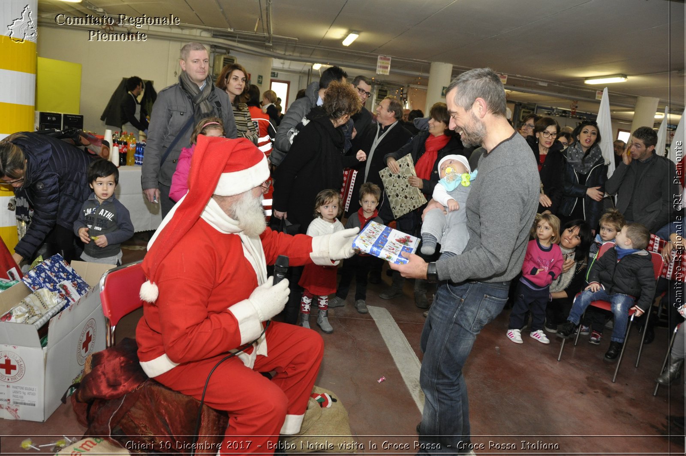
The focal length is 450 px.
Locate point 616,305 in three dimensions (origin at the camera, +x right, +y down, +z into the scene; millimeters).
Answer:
(2610, 741, 4273)

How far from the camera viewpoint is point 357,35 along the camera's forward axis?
35.8 feet

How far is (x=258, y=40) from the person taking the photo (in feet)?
42.9

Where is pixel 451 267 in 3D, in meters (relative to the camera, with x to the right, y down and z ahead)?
(0.50, 0.18, 2.04)

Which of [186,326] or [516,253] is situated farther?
[516,253]

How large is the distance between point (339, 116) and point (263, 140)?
143 cm

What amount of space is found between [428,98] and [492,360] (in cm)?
1053

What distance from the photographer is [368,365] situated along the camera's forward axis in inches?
139

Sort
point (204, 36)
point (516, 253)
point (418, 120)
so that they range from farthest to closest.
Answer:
1. point (204, 36)
2. point (418, 120)
3. point (516, 253)

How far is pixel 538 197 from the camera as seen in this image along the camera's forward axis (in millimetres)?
1992

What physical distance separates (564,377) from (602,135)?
347 cm

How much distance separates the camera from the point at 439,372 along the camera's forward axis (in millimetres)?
2230

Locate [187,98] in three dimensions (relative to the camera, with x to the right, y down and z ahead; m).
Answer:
(-1.30, -1.08, 3.74)

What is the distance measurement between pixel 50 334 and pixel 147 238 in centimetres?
403

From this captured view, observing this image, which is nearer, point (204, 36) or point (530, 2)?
point (530, 2)

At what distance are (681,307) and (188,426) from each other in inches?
143

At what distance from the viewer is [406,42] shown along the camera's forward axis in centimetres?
1091

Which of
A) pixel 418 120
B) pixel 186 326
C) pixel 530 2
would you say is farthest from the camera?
pixel 530 2

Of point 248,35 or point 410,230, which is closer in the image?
point 410,230

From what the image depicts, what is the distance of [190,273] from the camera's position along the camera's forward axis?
185cm

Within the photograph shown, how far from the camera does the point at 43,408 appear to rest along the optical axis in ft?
8.08

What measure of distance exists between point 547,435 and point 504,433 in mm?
329

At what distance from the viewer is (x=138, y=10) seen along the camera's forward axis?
10922 millimetres
